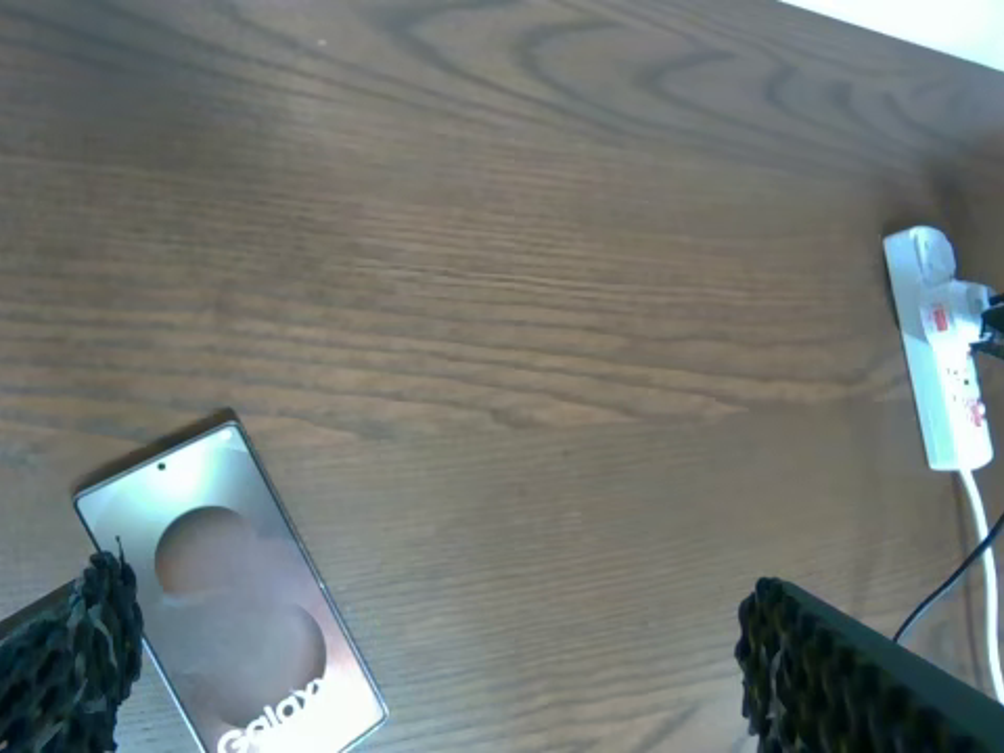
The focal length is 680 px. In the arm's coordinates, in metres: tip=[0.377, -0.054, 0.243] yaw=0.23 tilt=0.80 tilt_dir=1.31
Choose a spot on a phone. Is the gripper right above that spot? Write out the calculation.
Phone: at (249, 647)
Where the gripper would land: (214, 559)
Offset right in the picture ~ 0.020 m
Offset up in the picture ~ -0.039 m
Picture right, in the arm's axes = (cos(yaw), sin(yaw)) = (cos(0.23), sin(0.23)) = (0.974, 0.228)
Picture up, in the arm's axes = (-sin(yaw), cos(yaw)) = (-0.228, 0.974)
Move = offset right * picture right + offset up * picture up = 0.020 * (0.974, 0.228) + (-0.039) * (-0.228, 0.974) = (0.028, -0.033) m
Goal = tip + move = (0.377, -0.054) + (0.028, -0.033) = (0.405, -0.087) m
Distance to move = sqrt(0.028**2 + (-0.033)**2) = 0.043 m
Lined up (within 0.02 m)? 0.043 >= 0.02, so no
